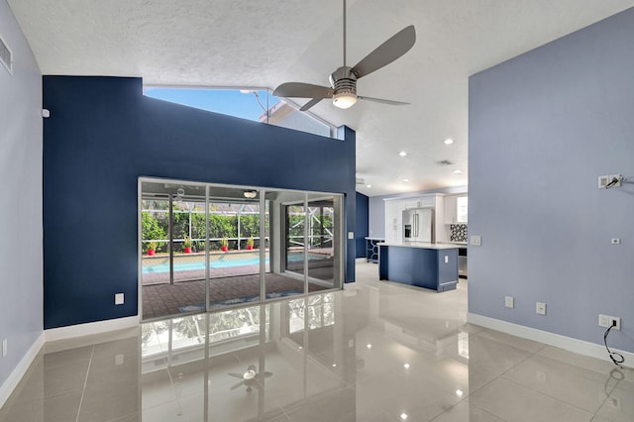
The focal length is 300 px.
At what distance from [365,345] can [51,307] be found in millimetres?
3740

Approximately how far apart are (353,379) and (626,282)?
282cm

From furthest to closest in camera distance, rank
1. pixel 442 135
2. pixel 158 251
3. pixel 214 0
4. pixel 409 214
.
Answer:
pixel 409 214
pixel 442 135
pixel 158 251
pixel 214 0

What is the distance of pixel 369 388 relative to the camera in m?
2.45

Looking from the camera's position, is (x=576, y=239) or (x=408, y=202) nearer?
(x=576, y=239)

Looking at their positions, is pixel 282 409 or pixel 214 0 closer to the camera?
pixel 282 409

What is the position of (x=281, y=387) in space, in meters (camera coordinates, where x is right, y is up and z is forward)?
(-0.29, -1.46, 2.48)

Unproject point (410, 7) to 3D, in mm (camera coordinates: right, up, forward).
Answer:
(1032, 2244, 3311)

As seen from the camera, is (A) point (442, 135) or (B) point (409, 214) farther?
(B) point (409, 214)

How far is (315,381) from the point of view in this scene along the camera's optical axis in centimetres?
257

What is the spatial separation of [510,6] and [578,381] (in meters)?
3.61

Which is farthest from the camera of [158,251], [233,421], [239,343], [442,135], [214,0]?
[442,135]

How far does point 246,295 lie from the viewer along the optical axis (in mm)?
5406

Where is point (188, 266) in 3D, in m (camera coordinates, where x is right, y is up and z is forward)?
(-2.33, -1.02, 5.45)

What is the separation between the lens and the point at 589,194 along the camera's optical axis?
10.4 ft

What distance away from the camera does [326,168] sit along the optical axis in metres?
6.17

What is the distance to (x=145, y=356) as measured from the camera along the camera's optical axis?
312 centimetres

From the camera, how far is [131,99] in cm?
410

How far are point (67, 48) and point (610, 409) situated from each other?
5.72 metres

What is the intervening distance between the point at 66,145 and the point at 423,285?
639 cm

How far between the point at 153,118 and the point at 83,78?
0.86 metres

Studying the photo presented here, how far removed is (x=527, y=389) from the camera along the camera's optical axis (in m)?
2.45

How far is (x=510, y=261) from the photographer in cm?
380
